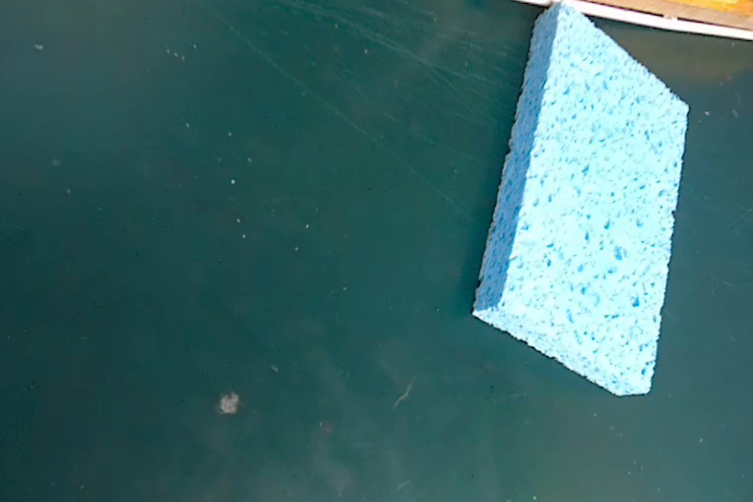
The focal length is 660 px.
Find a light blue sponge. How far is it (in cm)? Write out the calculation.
Location: (574, 277)
Opposite edges: (559, 361), (619, 47)
Apparent span = √((619 - 559)² + (361 - 47)²) = 320 px
True span ≈ 11.8 cm
Depth = focal length · true span / apparent span = 660 · 11.8 / 320 = 24.3 cm
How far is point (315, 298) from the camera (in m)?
0.196
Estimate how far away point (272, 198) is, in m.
0.193
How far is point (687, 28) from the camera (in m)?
0.294
